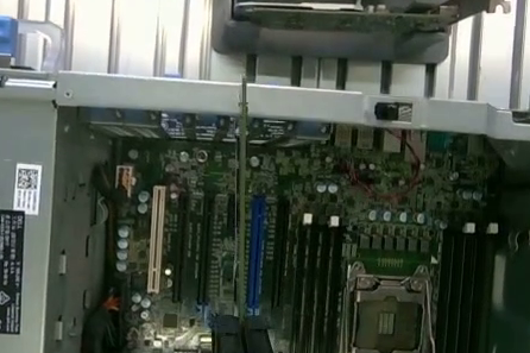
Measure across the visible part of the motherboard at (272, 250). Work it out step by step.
Real size ≈ 27.7 cm
Opposite edges: (115, 246), (443, 256)
Size in pixels = sqrt((443 - 115)^2 + (256 - 246)^2) = 328 px
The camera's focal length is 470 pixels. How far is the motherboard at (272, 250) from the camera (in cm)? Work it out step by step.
Distance from the camera = focal length * real size / size in pixels = 470 * 27.7 / 328 = 39.7 cm
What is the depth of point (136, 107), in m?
0.236
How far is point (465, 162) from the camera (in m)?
0.397
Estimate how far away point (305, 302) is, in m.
0.392
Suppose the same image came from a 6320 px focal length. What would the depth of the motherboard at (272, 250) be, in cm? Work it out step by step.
Distance from the camera = focal length * real size / size in pixels = 6320 * 27.7 / 328 = 533.7 cm
